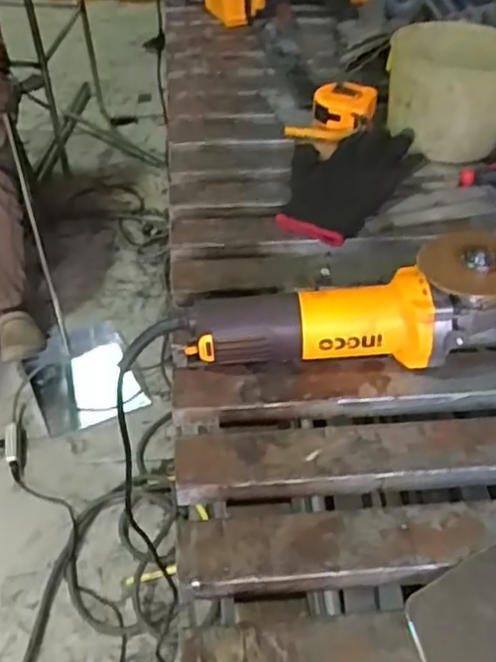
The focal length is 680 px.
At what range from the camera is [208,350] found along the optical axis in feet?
1.836

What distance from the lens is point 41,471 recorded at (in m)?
1.565

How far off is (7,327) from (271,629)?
1.543 m

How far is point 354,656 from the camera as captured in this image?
0.402 m

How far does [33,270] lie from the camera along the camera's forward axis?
2178mm

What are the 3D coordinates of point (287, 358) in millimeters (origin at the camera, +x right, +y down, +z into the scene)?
(33, 24, 571)

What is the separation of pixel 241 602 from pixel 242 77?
83.4 centimetres

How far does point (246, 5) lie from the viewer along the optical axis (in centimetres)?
114.2

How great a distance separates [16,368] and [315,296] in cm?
142.1

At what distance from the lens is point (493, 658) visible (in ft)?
1.305

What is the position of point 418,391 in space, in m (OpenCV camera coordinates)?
(0.143, 0.051, 0.569)

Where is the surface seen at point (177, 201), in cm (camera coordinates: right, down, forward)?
(-8.4, -15.3, 81.3)

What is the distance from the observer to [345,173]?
802 millimetres

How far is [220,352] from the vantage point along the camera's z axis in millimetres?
562

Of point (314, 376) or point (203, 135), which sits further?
point (203, 135)

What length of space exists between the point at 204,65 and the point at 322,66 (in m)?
0.185

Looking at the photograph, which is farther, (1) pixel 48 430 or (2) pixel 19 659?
(1) pixel 48 430

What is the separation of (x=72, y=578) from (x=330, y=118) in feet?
3.300

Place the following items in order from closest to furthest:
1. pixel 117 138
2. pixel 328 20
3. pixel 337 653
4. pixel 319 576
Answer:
pixel 337 653
pixel 319 576
pixel 328 20
pixel 117 138

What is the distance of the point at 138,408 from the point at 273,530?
1.264m

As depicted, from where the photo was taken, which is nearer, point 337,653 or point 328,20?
point 337,653

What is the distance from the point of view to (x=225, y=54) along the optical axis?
1070mm

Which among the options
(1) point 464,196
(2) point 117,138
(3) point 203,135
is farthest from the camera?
(2) point 117,138
